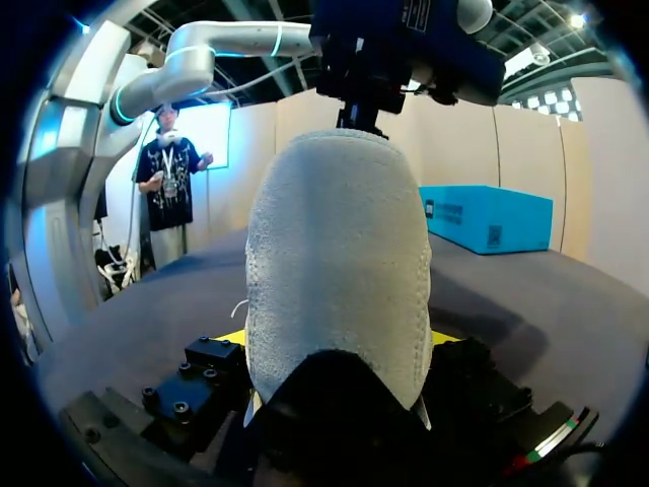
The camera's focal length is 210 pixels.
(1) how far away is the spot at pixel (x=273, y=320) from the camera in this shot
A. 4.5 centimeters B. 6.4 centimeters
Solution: B. 6.4 centimeters
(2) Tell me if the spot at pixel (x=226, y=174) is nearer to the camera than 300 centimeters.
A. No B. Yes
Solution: B. Yes
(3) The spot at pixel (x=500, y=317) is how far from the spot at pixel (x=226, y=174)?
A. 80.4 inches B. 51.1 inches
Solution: A. 80.4 inches
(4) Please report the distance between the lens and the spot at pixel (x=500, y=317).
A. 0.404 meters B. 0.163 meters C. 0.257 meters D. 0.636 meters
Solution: B. 0.163 meters
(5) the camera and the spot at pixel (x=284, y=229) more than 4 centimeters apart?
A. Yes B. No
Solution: A. Yes
